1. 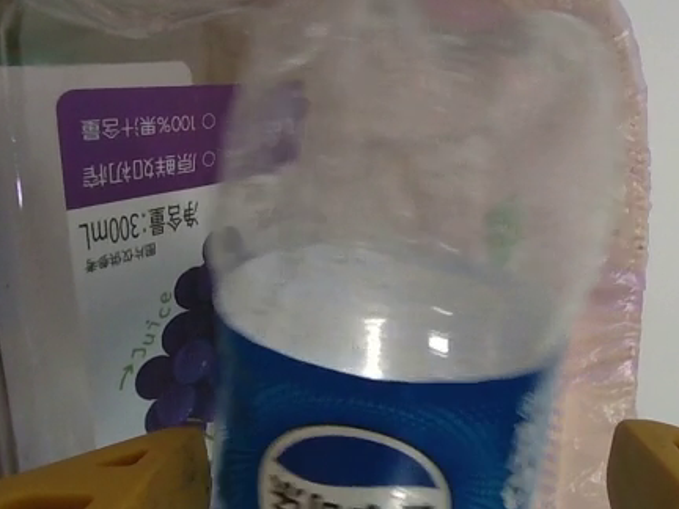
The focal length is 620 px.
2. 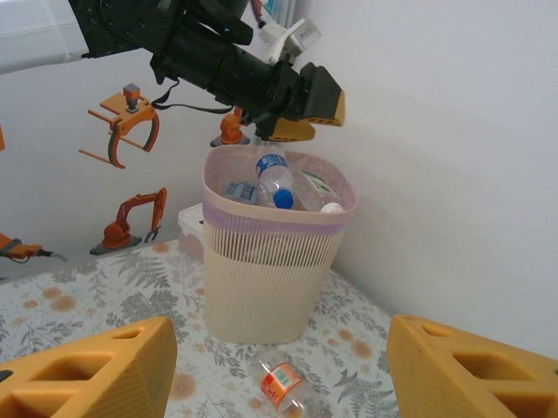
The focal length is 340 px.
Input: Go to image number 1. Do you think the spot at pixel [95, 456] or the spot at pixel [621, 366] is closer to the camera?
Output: spot at pixel [95, 456]
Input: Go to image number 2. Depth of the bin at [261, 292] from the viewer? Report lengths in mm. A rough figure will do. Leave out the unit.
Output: 555
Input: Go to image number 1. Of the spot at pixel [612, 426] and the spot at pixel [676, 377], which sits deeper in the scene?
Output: spot at pixel [676, 377]
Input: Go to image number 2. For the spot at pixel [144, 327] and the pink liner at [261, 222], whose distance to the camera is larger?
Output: pink liner at [261, 222]
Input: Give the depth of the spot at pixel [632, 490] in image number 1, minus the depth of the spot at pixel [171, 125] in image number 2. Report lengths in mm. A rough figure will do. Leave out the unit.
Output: -717
